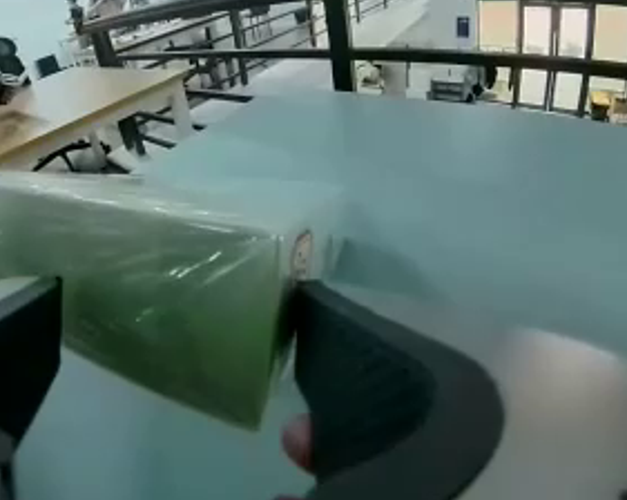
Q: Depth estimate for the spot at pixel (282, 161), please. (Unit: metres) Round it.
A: 0.53 metres
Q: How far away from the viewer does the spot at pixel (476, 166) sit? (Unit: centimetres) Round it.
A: 49 centimetres
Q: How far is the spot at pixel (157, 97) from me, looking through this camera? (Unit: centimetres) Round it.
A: 99 centimetres
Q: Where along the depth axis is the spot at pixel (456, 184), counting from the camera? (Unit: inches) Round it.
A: 18 inches
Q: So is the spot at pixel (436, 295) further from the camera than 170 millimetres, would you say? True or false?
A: True
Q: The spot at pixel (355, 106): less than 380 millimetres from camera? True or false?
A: False
